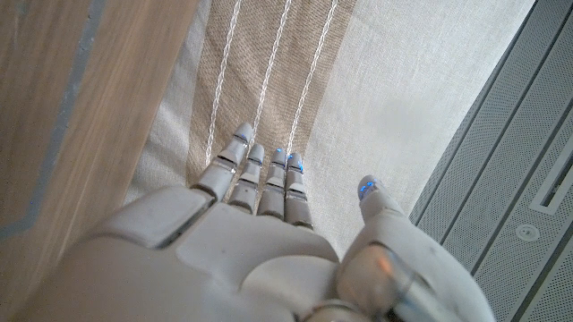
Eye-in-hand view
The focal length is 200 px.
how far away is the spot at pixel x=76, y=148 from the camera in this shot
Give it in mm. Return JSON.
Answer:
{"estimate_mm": 260}
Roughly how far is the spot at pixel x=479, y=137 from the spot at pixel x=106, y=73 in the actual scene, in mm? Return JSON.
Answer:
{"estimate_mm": 1823}
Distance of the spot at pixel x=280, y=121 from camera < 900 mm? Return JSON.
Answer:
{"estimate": true}
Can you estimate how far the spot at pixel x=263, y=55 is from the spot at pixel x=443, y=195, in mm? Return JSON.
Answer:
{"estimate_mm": 1493}
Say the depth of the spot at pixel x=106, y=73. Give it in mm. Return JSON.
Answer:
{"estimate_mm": 258}
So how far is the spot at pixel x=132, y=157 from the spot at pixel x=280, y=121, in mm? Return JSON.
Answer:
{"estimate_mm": 350}
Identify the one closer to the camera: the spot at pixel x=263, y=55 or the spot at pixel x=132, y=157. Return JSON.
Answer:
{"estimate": "spot at pixel x=132, y=157"}
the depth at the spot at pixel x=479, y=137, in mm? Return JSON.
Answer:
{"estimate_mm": 1317}
